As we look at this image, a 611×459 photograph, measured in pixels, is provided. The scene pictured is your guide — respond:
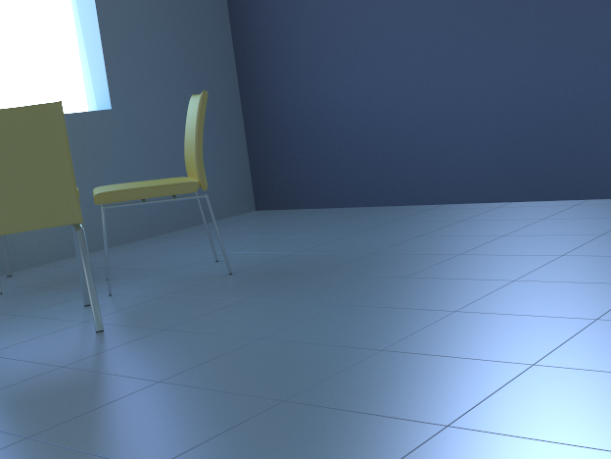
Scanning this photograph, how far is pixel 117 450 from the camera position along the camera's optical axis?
1.64 m

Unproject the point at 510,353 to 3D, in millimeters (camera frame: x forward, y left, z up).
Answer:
(1907, -450, -271)

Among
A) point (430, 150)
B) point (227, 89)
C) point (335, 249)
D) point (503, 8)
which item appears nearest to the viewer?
point (335, 249)

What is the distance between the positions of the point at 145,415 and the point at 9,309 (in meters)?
1.57

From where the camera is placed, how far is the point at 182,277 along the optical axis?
340 centimetres

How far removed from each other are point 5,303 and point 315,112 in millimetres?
2222

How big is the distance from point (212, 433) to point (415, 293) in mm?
1075

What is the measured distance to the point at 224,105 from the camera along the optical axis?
205 inches

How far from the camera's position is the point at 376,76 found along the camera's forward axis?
4.64m

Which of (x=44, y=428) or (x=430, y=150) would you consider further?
(x=430, y=150)

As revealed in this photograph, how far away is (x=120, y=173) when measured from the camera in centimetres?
461

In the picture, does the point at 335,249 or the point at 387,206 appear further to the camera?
the point at 387,206

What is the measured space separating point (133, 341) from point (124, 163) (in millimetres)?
2311

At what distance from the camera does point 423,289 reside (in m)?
2.63

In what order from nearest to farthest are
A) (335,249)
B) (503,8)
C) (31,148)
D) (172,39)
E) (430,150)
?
(31,148) → (335,249) → (503,8) → (430,150) → (172,39)

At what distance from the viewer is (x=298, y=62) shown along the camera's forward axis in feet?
16.3

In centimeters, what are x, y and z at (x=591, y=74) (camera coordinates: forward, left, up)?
(389, -130, 70)

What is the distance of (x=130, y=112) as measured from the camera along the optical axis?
15.3ft

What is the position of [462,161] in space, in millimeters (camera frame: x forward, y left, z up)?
(4402, -800, 347)

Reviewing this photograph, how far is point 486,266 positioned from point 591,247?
15.2 inches

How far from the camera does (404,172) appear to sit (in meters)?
4.64

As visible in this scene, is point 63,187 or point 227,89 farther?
point 227,89

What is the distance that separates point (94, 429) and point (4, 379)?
59cm
